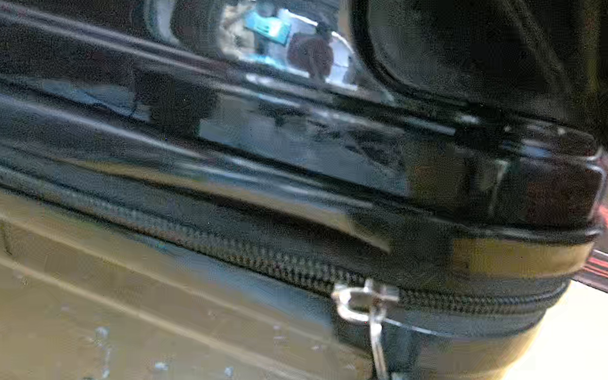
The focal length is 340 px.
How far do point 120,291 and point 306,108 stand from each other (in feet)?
0.295

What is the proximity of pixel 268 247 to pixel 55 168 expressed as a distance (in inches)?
2.46

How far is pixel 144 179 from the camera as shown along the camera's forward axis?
3.99 inches

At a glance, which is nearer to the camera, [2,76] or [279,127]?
[279,127]

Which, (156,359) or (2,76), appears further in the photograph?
(156,359)

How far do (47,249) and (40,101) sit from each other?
1.93 inches

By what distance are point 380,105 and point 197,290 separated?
77 millimetres

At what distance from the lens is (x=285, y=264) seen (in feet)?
0.325

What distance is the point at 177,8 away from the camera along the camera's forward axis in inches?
3.62

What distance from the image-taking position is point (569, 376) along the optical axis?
10.80 inches

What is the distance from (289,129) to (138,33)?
1.68 inches

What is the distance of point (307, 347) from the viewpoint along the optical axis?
0.357 ft

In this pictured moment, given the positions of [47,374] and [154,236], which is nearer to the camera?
[154,236]

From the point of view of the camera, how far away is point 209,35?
9.1 centimetres

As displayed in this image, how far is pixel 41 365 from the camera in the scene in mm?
175

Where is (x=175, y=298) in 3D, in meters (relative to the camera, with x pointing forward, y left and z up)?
(0.120, 0.039, -0.033)

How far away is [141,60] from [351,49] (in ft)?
0.170

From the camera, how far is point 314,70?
8.5 centimetres

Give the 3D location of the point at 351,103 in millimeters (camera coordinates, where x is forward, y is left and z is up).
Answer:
(83, -12, 19)

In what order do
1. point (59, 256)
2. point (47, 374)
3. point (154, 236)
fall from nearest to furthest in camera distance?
point (154, 236) < point (59, 256) < point (47, 374)

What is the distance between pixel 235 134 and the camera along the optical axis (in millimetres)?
91

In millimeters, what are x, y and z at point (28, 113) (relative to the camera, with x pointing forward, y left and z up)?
(107, 69, 18)

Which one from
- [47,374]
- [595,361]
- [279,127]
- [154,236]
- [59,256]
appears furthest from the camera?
[595,361]
